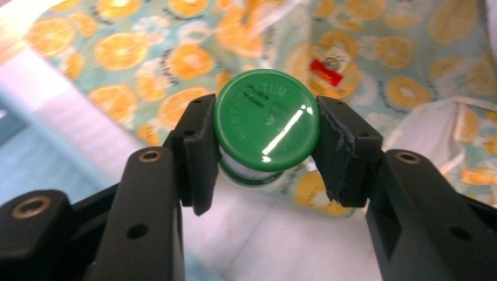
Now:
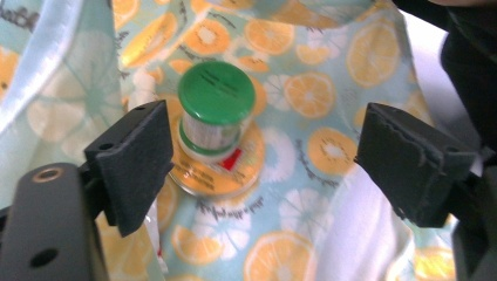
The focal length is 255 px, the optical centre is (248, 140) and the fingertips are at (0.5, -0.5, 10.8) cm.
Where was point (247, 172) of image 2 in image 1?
[346, 90]
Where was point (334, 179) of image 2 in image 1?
[405, 110]
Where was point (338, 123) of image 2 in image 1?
[413, 74]
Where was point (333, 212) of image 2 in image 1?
[402, 130]
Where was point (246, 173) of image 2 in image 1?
[346, 90]
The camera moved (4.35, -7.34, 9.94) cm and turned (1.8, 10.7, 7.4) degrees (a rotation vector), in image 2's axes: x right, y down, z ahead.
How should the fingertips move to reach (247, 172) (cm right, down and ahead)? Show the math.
Same point in image 1: (346, 90)
Lens distortion: small
With the camera's turn undone = (346, 90) rotated by (-1.8, -10.7, -7.4) degrees = (288, 92)
Disparity in y = 92 − 172 = -80 px
Pixels from centre = 92 − 140 = -48 px
Depth = (focal length × move down − pixels from centre × move ahead) ÷ disparity = (255 × (-7.34) − (-48) × 9.94) ÷ (-80) = (-1871.7 − (-477.12)) ÷ (-80) = -1394.58 ÷ (-80) = 17.4 cm
Right of the camera = (x − centre x) × depth ÷ focal length = (247 − 248) × 17.4 ÷ 255 = -0.1 cm
Down from the camera = (y − centre y) × depth ÷ focal length = (172 − 140) × 17.4 ÷ 255 = 2.2 cm
From the fingertips = (right, down, depth) − fingertips = (-0.1, 2.2, 17.4) − (0.5, -0.5, 10.8) = (-0.6, 2.7, 6.6) cm
Between the fingers? no
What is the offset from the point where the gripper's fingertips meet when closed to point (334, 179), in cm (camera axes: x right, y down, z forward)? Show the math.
Same point in image 1: (405, 110)
Lens distortion: small
With the camera's turn undone = (405, 110) rotated by (-1.8, -10.7, -7.4) degrees = (341, 105)
Disparity in y = 105 − 179 = -74 px
Pixels from centre = 105 − 140 = -35 px
Depth = (focal length × move down − pixels from centre × move ahead) ÷ disparity = (255 × (-7.34) − (-35) × 9.94) ÷ (-74) = (-1871.7 − (-347.9)) ÷ (-74) = -1523.8 ÷ (-74) = 20.6 cm
Right of the camera = (x − centre x) × depth ÷ focal length = (334 − 248) × 20.6 ÷ 255 = 6.9 cm
Down from the camera = (y − centre y) × depth ÷ focal length = (179 − 140) × 20.6 ÷ 255 = 3.2 cm
From the fingertips = (right, down, depth) − fingertips = (6.9, 3.2, 20.6) − (0.5, -0.5, 10.8) = (6.4, 3.7, 9.8) cm
Between the fingers? no
